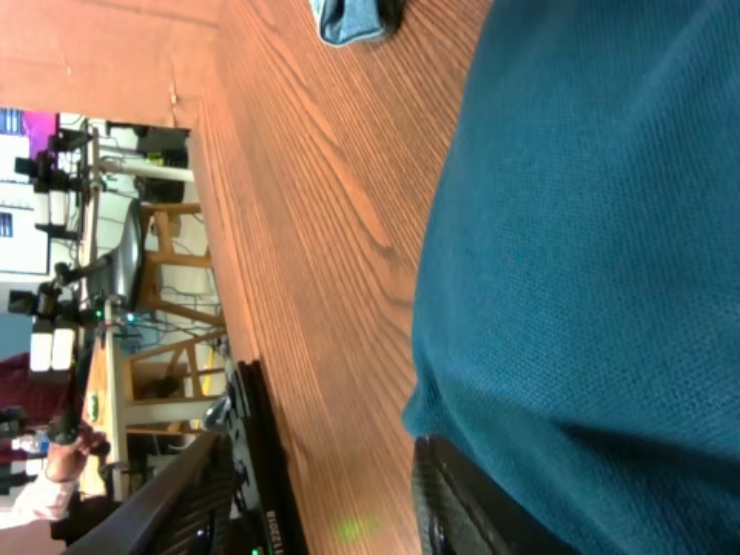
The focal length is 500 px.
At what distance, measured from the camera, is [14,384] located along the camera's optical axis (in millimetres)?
2198

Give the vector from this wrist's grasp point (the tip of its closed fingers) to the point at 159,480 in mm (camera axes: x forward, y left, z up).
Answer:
(-26, 20, 6)

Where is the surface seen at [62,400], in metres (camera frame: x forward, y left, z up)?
(2.139, 1.397, -0.558)

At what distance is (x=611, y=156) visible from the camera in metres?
0.12

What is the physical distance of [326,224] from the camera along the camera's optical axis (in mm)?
342

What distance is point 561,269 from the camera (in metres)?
0.13

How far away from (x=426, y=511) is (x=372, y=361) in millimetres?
202

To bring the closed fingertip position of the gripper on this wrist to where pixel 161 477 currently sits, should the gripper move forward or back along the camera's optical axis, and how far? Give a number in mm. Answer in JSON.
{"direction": "back", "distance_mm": 25}

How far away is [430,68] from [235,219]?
291mm

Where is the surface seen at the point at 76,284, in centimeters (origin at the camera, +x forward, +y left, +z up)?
(182.8, 113.7, -2.7)

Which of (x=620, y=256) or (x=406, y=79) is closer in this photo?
(x=620, y=256)

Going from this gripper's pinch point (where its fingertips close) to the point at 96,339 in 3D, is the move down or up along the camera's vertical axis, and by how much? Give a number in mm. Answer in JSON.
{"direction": "down", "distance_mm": 217}

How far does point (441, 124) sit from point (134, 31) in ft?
1.80

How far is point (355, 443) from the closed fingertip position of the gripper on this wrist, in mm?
217

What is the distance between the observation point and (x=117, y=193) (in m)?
2.65

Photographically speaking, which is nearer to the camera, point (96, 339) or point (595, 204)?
point (595, 204)

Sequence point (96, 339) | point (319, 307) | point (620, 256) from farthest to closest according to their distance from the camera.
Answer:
point (96, 339)
point (319, 307)
point (620, 256)

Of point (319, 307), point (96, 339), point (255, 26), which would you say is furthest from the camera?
point (96, 339)

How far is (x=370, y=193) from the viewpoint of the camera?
0.30 metres

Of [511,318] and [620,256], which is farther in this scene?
[511,318]

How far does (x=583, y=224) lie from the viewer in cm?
12.4

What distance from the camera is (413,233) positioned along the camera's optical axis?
0.27 meters

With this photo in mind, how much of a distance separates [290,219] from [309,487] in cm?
19.7

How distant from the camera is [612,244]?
119 millimetres

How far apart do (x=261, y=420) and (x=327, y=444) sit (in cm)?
9.4

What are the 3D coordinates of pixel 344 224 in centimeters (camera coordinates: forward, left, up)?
(32.1, 1.7, 3.4)

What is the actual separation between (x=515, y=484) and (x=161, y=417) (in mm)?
1915
